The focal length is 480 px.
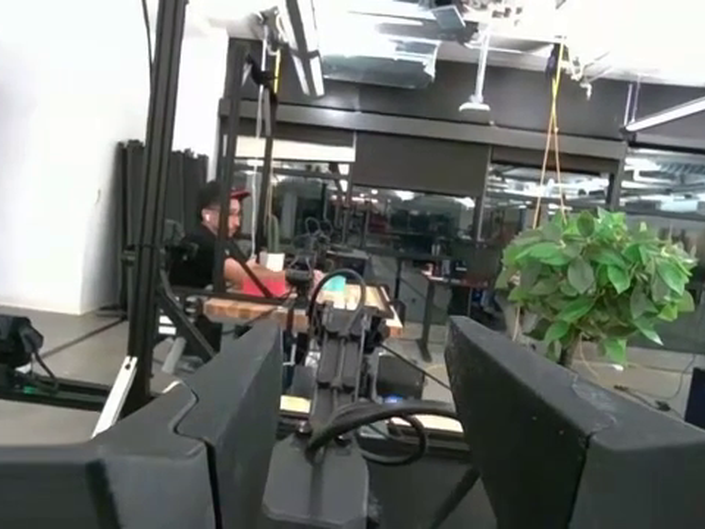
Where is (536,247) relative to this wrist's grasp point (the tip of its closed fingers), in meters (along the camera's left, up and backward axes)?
(-0.213, 0.038, -0.469)

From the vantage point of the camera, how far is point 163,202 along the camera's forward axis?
78.9cm

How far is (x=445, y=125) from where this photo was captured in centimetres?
471.1

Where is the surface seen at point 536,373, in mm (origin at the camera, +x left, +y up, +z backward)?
(-29, -17, -77)

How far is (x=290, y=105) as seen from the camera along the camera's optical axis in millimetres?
4661

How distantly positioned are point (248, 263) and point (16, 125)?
3324 millimetres

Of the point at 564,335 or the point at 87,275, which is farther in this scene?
the point at 87,275

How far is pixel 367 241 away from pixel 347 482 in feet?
14.783

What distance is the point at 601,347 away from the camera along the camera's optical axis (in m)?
0.604

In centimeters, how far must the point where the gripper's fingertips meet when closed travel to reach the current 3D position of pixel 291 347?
164.2

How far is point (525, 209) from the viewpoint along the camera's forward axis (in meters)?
4.794

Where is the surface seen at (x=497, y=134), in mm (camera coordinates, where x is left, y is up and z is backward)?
(-1408, 1272, -4726)

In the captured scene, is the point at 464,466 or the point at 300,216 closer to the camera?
the point at 464,466

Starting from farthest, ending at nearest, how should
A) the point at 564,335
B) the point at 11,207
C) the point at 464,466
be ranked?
the point at 11,207, the point at 464,466, the point at 564,335

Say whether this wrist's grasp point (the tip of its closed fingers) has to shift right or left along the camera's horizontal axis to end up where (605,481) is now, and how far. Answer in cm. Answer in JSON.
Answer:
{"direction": "right", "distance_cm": 2.5}

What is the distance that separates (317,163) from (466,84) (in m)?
1.642

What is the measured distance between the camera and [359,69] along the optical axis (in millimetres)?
4463

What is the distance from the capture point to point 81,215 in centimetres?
421.6

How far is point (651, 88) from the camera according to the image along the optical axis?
4.775 metres

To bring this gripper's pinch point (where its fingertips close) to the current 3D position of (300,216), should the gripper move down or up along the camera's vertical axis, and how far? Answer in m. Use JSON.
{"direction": "up", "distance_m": 0.493}

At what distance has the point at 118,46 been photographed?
4225 mm

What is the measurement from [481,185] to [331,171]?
1.474 m

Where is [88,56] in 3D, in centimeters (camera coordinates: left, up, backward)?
(235.8, 185.9, -411.0)

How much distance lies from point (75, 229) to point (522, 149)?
430.3cm

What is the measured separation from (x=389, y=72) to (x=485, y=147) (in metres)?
1.177

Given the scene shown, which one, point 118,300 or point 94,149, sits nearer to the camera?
point 94,149

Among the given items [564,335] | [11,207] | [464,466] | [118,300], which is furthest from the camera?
[118,300]
